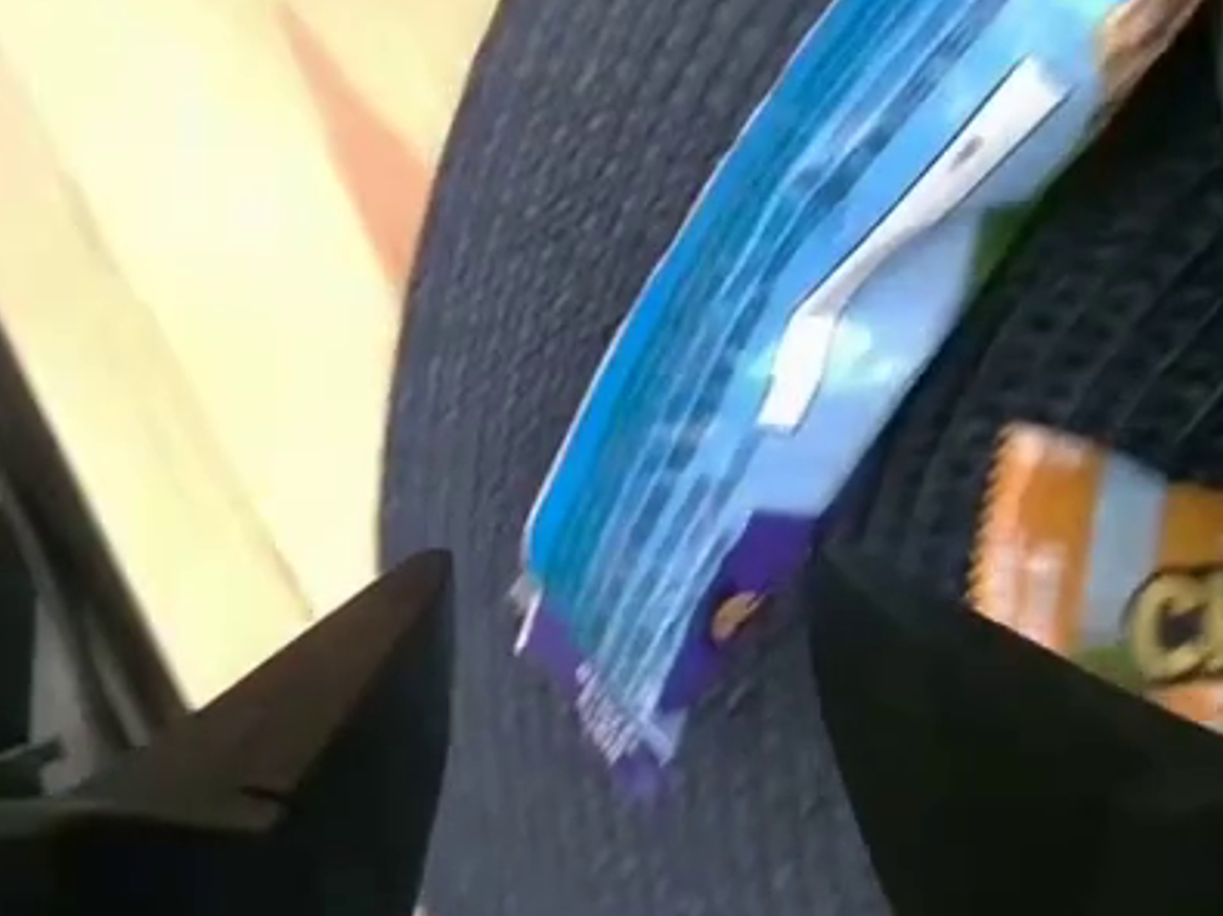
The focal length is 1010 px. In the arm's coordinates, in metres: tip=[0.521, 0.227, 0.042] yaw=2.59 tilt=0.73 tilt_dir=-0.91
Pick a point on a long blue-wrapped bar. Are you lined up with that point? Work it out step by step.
Long blue-wrapped bar: at (834, 385)
Where the gripper would land if lowered vertically: (701, 558)
Offset right in the picture ~ 0.015 m
Offset up in the picture ~ 0.022 m
Picture right, in the arm's axes = (cos(yaw), sin(yaw)) = (cos(2.59), sin(2.59)) = (-0.852, 0.524)
Picture up, in the arm's axes = (-sin(yaw), cos(yaw)) = (-0.524, -0.852)
Move = offset right * picture right + offset up * picture up = 0.015 * (-0.852, 0.524) + 0.022 * (-0.524, -0.852) = (-0.024, -0.011) m
Goal = tip + move = (0.521, 0.227) + (-0.024, -0.011) = (0.497, 0.216) m
Length of the move = sqrt((-0.024)**2 + (-0.011)**2) = 0.026 m
Lined up (within 0.02 m)? 0.026 >= 0.02, so no
